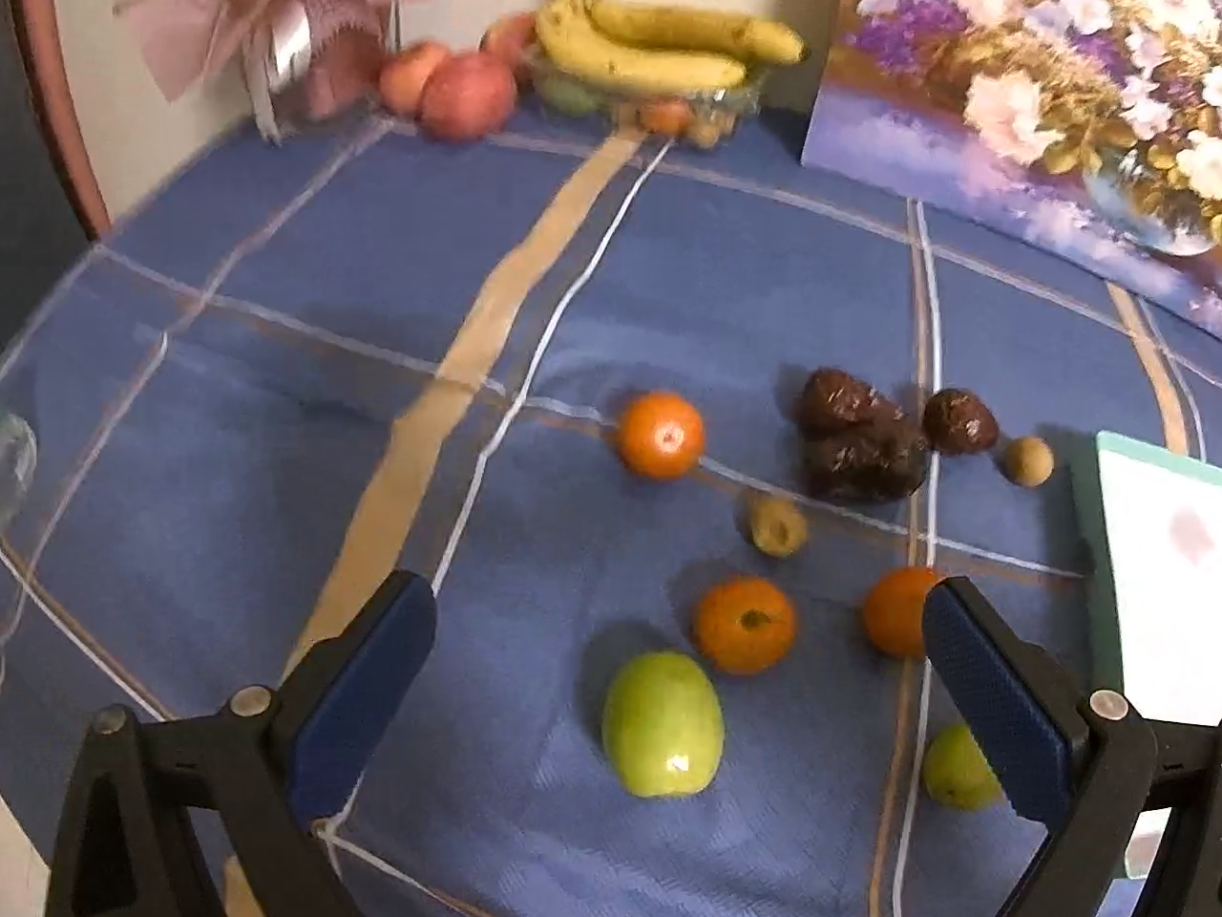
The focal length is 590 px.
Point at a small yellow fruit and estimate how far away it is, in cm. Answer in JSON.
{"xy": [778, 526], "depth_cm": 22.3}
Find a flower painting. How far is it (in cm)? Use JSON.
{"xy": [1070, 53], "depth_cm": 30.5}
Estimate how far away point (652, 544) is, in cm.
22.8
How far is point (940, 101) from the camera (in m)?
0.364
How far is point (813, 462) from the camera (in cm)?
24.2
